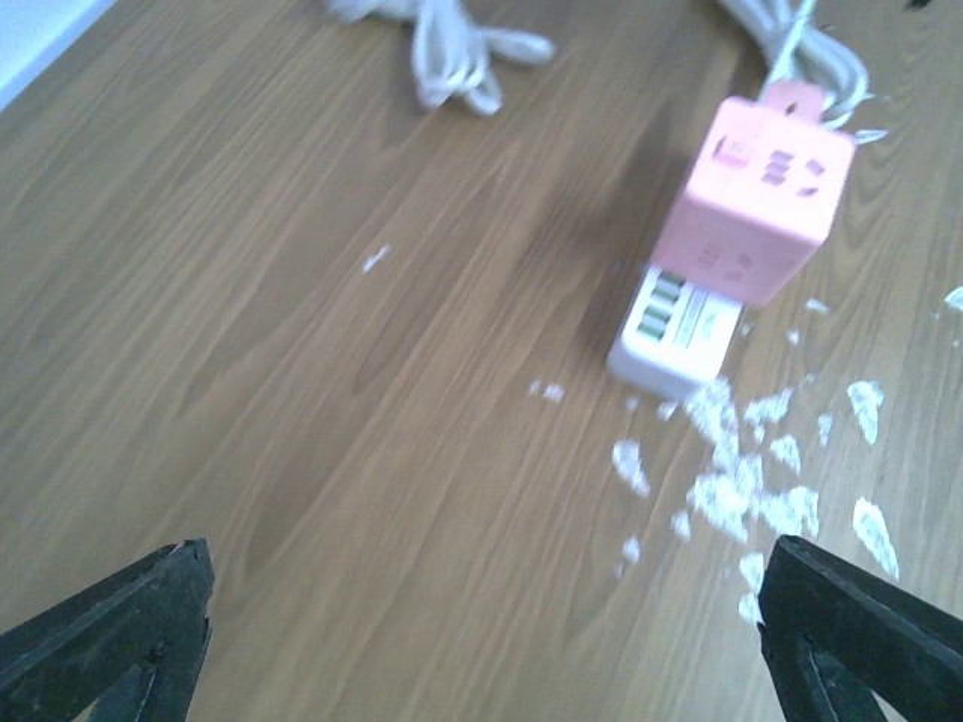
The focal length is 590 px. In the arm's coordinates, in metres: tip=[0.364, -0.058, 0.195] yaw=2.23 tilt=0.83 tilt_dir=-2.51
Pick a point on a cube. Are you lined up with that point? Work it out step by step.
Cube: at (760, 196)
Going straight down, the gripper lands at: (475, 596)
Offset right in the picture ≈ 0.118 m
Offset up in the picture ≈ 0.149 m
Picture right, in the arm's axes = (cos(yaw), sin(yaw)) = (cos(2.23), sin(2.23)) = (-0.612, 0.790)
Picture up, in the arm's axes = (-sin(yaw), cos(yaw)) = (-0.790, -0.612)
Move = offset right × picture right + offset up × picture up = 0.118 × (-0.612, 0.790) + 0.149 × (-0.790, -0.612) = (-0.190, 0.002) m
New position = tip + move = (0.364, -0.058) + (-0.190, 0.002) = (0.174, -0.056) m
Length of the move = √((-0.190)² + 0.002²) = 0.190 m
Lined up (within 0.02 m)? 0.190 ≥ 0.02, so no
